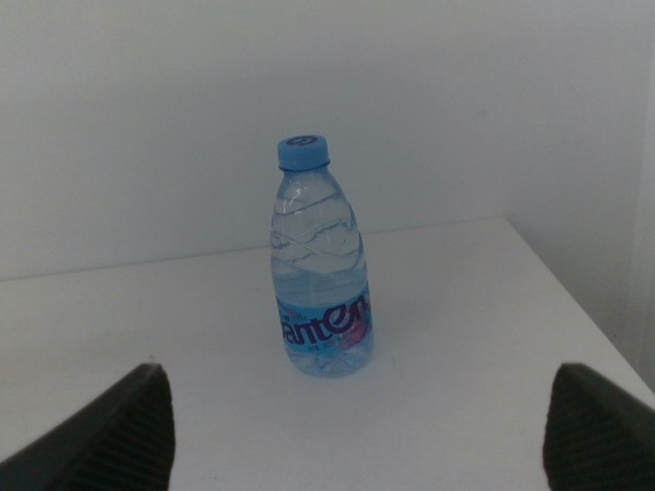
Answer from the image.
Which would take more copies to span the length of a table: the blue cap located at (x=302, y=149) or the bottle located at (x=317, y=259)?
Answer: the blue cap
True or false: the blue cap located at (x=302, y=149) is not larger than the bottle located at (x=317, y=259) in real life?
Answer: true
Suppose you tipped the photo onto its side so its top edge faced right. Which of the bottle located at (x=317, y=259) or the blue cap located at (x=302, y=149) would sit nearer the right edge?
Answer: the blue cap
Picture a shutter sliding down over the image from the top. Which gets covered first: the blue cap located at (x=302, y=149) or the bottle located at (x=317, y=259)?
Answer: the blue cap
